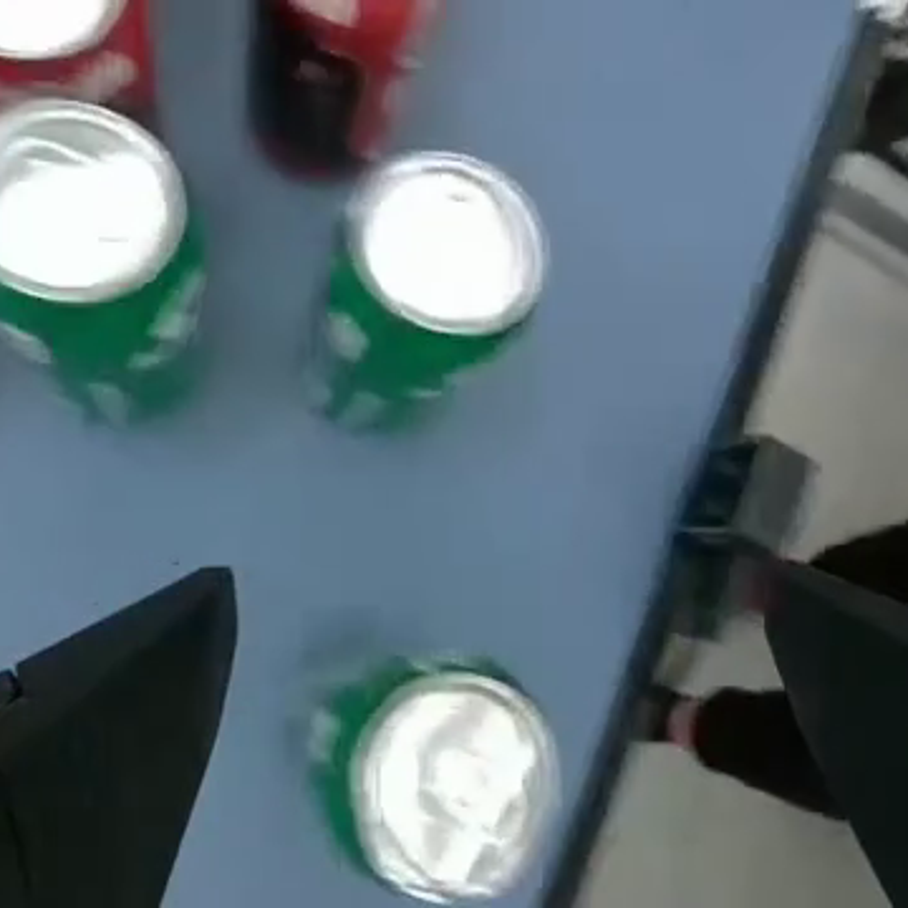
**Question:** 29 cm forward along the gripper axis — would that still leave it short of the green Sprite can at [71, 218]? Return a boolean.
**Answer:** false

**Question:** How much further along its pointing direction must the tool tip go to reach the level of the dark-topped can at [334, 46] (centimetres)?
**Answer:** 19.1 cm

**Question:** Relative to the gripper's current aim, how far over and up or down is the green Sprite can at [71, 218] (centimetres)?
**Answer:** left: 10.8 cm / up: 4.2 cm

